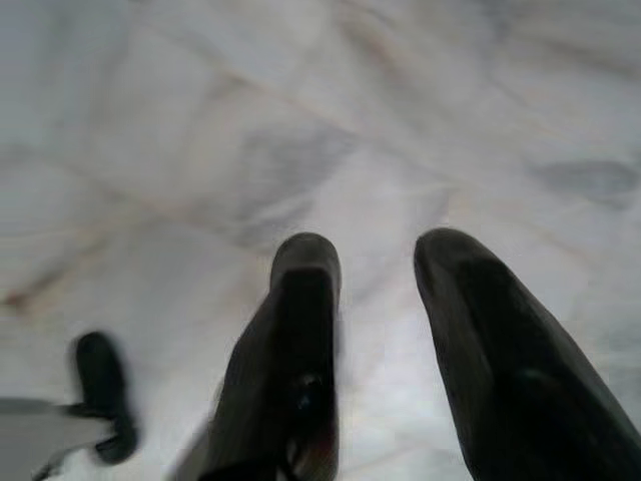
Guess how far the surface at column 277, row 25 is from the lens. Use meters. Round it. 0.72 meters.
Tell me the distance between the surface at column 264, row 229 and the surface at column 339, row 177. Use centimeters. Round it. 15 centimeters.
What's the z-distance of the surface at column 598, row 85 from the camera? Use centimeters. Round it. 81 centimeters.
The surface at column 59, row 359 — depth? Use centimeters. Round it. 61 centimeters.
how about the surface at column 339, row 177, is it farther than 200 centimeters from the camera No.
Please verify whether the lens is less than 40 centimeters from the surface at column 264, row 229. No.
